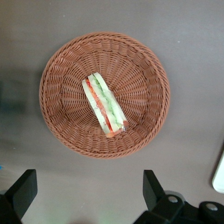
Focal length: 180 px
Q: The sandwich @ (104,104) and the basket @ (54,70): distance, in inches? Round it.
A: 5 in.
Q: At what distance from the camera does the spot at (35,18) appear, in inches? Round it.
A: 16 in.
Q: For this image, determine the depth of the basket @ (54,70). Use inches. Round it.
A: 16 in.
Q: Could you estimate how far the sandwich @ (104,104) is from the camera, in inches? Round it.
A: 15 in.
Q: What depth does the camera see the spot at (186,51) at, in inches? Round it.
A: 17 in.
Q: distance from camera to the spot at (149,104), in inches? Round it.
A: 18 in.
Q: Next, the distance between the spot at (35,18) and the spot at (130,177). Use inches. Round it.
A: 19 in.
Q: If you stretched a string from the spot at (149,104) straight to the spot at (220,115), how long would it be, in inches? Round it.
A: 8 in.
